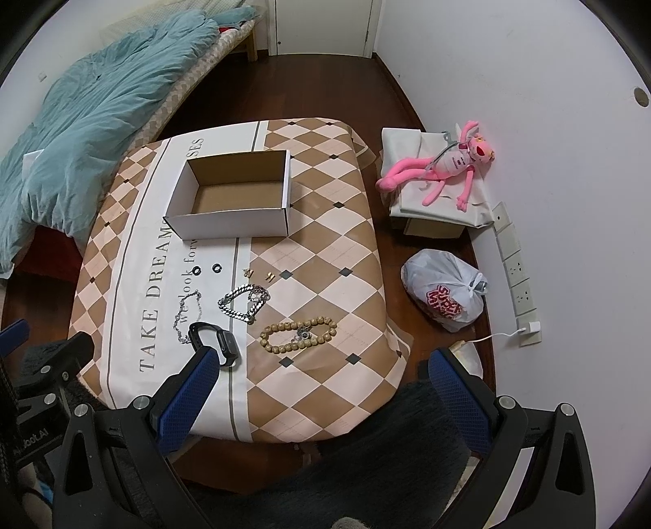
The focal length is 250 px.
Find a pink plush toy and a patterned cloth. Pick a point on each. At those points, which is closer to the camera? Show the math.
Pink plush toy: at (457, 158), depth: about 67.1 cm
Patterned cloth: at (313, 394), depth: about 28.3 cm
Depths: 28.3 < 67.1
Closer to the camera: patterned cloth
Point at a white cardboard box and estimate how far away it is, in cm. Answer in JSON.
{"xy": [238, 193], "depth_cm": 39.2}
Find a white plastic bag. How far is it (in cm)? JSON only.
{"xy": [446, 287], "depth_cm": 64.5}
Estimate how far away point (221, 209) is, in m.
0.379
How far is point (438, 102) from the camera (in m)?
0.863
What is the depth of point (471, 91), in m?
0.606
